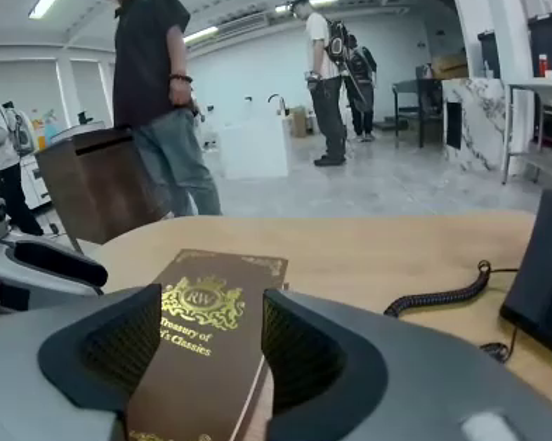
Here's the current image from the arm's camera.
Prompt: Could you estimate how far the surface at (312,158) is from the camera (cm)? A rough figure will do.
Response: About 269 cm.

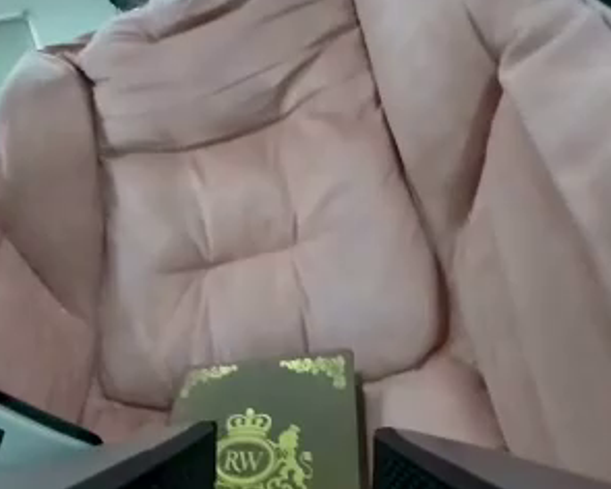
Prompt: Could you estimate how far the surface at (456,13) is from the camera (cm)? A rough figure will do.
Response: About 21 cm.

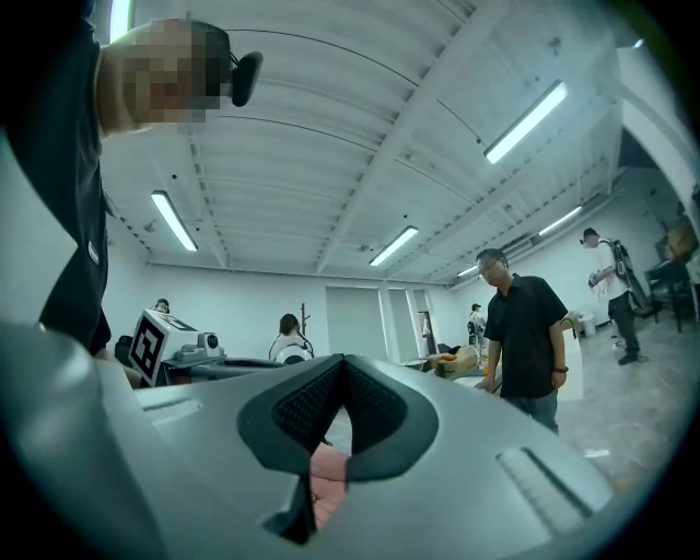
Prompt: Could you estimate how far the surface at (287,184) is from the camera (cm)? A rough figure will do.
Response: About 167 cm.

